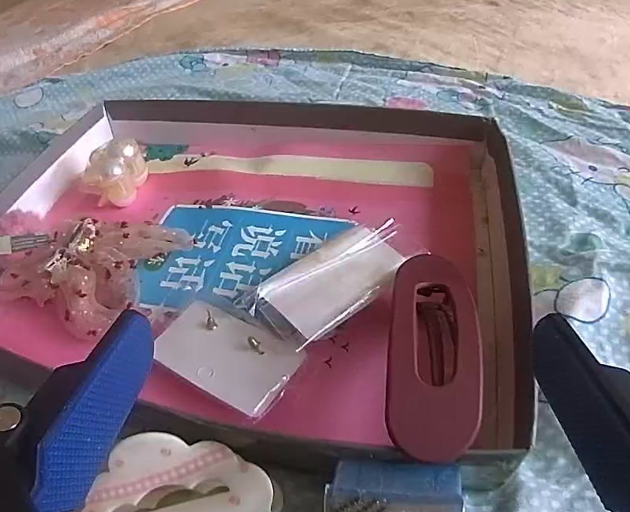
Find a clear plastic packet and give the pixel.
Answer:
[330, 283]

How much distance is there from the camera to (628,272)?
21.7 cm

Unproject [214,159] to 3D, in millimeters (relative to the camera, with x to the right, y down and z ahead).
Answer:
(-73, -68, 335)

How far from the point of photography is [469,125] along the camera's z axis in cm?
29.2

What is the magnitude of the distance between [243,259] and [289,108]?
122 mm

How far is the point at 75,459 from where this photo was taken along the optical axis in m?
0.077

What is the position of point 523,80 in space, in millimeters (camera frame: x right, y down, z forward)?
(203, -167, 414)

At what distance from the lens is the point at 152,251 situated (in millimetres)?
248

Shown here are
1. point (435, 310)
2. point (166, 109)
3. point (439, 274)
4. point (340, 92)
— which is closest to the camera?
point (435, 310)

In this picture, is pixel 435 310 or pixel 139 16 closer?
pixel 435 310

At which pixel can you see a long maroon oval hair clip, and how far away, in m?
(432, 362), 0.158 m

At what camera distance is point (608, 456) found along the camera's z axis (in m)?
0.071

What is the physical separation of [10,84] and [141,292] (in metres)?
0.505

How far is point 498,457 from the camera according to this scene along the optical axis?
0.137 metres

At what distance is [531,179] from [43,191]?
1.101 ft

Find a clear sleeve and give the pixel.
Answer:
[228, 362]

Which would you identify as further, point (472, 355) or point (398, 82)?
point (398, 82)

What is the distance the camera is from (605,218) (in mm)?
259

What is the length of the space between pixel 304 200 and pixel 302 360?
123mm

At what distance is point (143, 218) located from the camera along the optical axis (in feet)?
0.958
